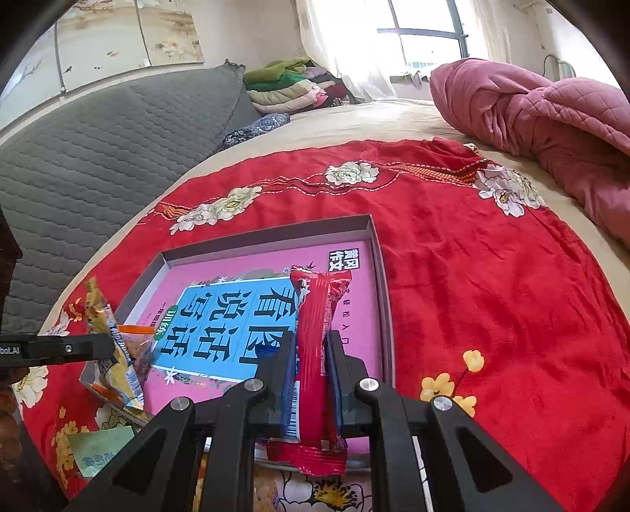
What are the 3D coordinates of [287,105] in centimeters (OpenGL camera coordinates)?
(-18.1, 122.5, -142.7)

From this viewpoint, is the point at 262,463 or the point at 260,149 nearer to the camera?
the point at 262,463

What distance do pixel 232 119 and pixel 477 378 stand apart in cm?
156.0

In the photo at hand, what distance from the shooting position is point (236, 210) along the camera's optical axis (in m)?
0.392

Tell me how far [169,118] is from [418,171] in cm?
105.7

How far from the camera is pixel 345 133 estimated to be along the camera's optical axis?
2.153 ft

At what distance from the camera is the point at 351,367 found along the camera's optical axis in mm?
92

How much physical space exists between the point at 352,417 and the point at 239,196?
44.4cm

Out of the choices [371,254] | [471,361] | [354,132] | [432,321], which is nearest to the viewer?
[471,361]

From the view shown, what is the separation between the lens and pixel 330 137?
65.3 cm

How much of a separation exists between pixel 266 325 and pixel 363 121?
894 mm

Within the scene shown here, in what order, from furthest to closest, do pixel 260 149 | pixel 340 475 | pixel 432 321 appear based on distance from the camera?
1. pixel 260 149
2. pixel 432 321
3. pixel 340 475

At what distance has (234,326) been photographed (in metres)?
0.206

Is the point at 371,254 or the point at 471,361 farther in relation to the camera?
the point at 371,254

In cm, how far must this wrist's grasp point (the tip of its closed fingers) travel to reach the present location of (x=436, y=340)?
9.0

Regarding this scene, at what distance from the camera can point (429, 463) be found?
0.051 meters

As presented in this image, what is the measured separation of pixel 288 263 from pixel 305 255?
0.070 ft

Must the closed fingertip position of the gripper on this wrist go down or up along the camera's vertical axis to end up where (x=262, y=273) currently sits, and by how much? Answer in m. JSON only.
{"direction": "up", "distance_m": 0.039}

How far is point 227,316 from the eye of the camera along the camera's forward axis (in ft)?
0.712

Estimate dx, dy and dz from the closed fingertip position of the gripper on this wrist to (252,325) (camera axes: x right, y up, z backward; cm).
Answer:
(-5.3, -0.7, -7.4)

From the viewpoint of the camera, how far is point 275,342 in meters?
0.186

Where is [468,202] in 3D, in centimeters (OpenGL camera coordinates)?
(20.3, 9.5, -25.6)

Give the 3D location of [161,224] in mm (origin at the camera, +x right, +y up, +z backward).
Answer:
(-337, 114, -457)

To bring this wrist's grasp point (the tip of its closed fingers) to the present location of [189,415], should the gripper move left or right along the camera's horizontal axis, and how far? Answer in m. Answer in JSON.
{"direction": "left", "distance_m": 0.039}

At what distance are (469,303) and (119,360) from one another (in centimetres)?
26.8

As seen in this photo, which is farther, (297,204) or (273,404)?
(297,204)

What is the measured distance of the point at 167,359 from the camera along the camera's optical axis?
19.2 centimetres
